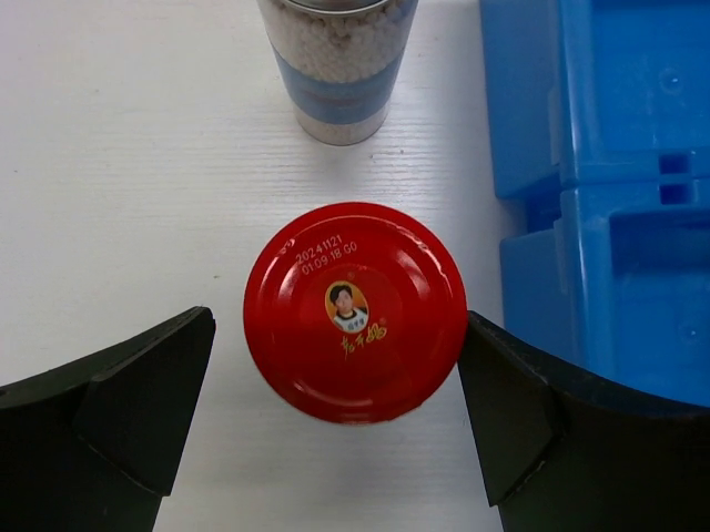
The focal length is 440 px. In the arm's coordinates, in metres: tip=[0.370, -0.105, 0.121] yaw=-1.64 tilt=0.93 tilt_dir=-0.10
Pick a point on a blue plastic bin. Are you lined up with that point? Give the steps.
Blue plastic bin: at (641, 82)
Going straight down, the gripper lands at: (331, 319)
Gap right in the image ≈ 0.186 m
Gap up in the image ≈ 0.134 m
Image right, in the arm's axes = (cos(yaw), sin(yaw)) = (cos(-1.64), sin(-1.64)) = (-0.069, -0.998)
Image up, in the arm's axes = (-sin(yaw), cos(yaw)) = (0.998, -0.069)
Move = gap right × image right + gap up × image up = 0.186 × (-0.069, -0.998) + 0.134 × (0.998, -0.069) = (0.121, -0.195) m
Goal = tip + move = (0.370, -0.105) + (0.121, -0.195) = (0.491, -0.300) m
Distance to move = √(0.121² + (-0.195)²) = 0.229 m
Lined up (within 0.02 m)? 0.229 ≥ 0.02, so no
